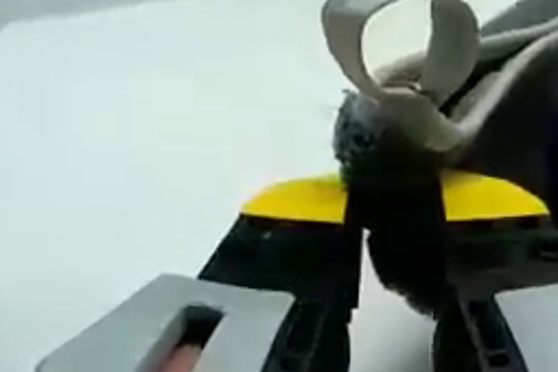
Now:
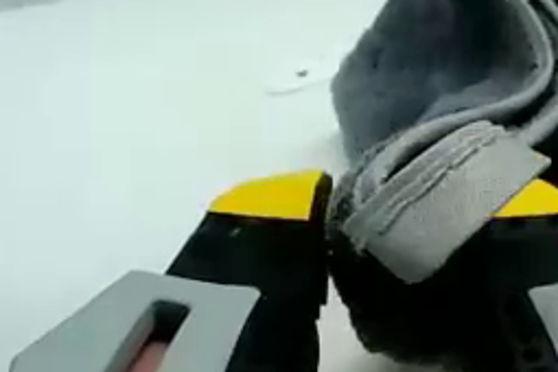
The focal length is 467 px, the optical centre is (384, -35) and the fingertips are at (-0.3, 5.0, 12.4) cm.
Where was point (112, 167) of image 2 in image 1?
[146, 173]
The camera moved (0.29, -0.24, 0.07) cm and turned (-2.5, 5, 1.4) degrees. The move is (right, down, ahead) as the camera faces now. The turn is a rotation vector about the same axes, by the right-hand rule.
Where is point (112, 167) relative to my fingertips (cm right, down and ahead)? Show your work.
Match in image 1: (146, 173)
Lens distortion: too large to triangulate
Depth ≈ 23.7 cm
Right of the camera ≈ -17.1 cm
Down from the camera ≈ 12.7 cm
Offset = (right, down, depth) - fingertips = (-17.1, 12.7, 23.7) - (-0.3, 5.0, 12.4) = (-16.8, 7.7, 11.3) cm
Between the fingers? no
